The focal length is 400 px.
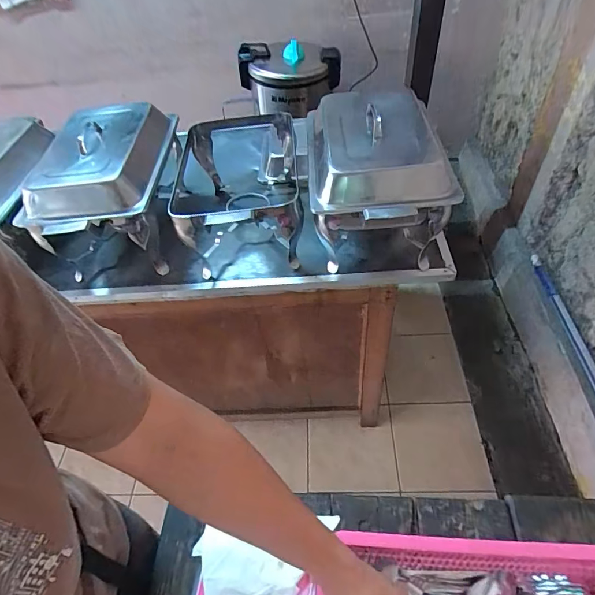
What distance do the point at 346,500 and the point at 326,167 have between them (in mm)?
558

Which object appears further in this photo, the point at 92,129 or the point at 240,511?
the point at 92,129

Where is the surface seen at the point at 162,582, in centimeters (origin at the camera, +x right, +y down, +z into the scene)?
(-20.0, 42.2, 58.7)

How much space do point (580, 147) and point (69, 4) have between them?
2.094 m

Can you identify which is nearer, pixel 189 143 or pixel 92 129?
pixel 92 129

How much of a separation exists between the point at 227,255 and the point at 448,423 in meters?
1.015

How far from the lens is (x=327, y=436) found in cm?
141.1

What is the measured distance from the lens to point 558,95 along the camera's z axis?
136.3cm

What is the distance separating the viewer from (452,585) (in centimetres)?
53.9

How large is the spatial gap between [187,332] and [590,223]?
4.317 ft

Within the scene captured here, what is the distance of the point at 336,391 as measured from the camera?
1.190 metres

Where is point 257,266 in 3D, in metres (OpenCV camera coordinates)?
(-0.086, -0.067, 0.854)

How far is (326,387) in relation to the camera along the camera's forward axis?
1173 mm

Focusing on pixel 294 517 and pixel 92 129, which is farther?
pixel 92 129

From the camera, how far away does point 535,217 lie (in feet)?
5.101

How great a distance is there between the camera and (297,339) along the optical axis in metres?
1.008

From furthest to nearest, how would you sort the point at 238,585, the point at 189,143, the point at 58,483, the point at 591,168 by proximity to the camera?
the point at 591,168, the point at 189,143, the point at 238,585, the point at 58,483

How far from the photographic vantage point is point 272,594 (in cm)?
49.2

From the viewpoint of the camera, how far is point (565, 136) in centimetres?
132.3

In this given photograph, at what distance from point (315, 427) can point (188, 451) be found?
112.5cm

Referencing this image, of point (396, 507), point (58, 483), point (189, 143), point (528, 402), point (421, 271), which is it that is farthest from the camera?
point (528, 402)

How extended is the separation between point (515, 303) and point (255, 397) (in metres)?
1.160

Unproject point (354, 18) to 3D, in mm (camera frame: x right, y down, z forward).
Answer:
(254, -1234, 1752)
